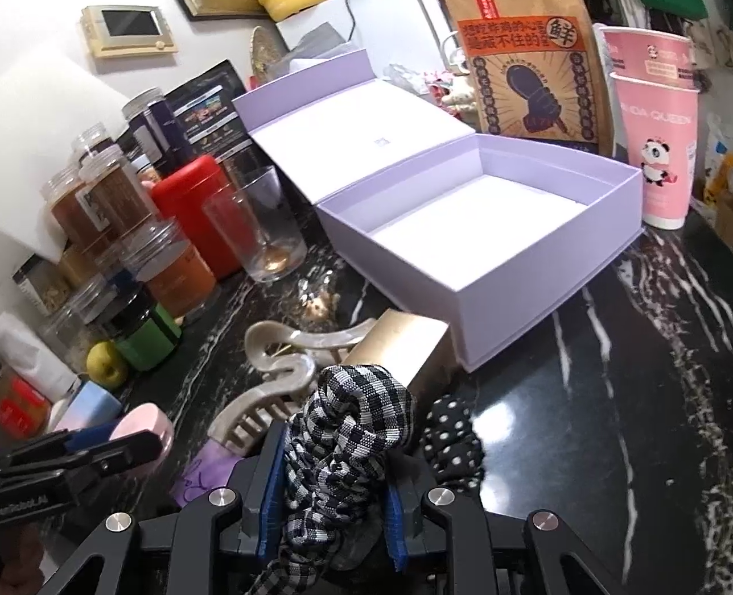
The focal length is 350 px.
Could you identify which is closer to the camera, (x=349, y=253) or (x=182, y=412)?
(x=182, y=412)

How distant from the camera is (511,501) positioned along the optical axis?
0.132 metres

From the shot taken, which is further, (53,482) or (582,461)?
(582,461)

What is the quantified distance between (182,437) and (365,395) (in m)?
0.223

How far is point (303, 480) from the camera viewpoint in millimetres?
87

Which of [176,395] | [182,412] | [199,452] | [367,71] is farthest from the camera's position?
[367,71]

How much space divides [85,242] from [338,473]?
41.9 centimetres

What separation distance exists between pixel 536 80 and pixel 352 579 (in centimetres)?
44.6

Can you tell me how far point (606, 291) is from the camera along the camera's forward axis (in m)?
0.208

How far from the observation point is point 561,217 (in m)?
0.287

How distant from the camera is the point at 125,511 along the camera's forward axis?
184 millimetres

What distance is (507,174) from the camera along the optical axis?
37.4 cm

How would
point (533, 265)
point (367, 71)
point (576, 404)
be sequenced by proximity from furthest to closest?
point (367, 71) → point (533, 265) → point (576, 404)

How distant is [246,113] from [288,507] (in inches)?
19.79

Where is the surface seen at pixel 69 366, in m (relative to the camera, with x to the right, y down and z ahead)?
(-0.382, 0.079, 0.327)

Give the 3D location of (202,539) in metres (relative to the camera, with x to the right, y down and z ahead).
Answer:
(-0.033, 0.049, 0.053)

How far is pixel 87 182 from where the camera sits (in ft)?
0.955

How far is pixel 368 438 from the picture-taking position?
3.20 inches

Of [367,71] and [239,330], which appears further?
[367,71]

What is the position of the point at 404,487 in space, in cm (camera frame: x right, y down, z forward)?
(1.1, 4.8, 8.0)

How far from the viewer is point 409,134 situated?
0.388 meters

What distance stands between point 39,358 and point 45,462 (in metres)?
0.282

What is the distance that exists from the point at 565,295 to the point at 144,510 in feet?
1.106
